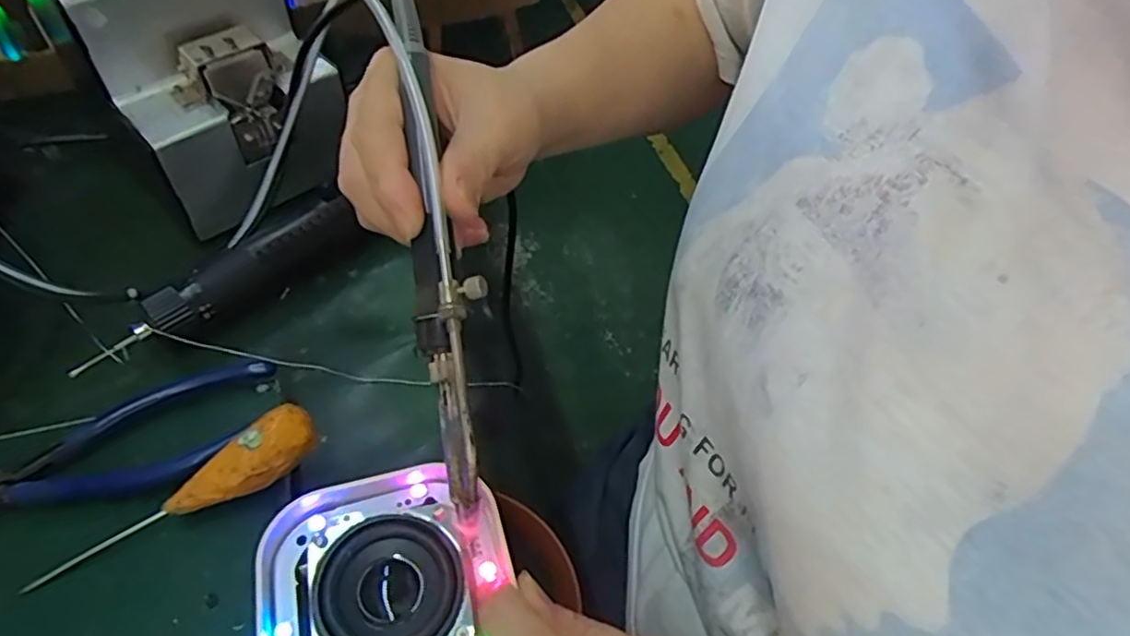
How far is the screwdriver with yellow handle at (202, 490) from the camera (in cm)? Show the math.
Endpoints: (24, 594), (292, 403)
Real span ≈ 14.0 cm
Span in the image = sqrt((292 - 24)^2 + (594 - 403)^2) = 329 px
Focal length ≈ 690 px
Depth = focal length * real span / span in the image = 690 * 14.0 / 329 = 29.4 cm
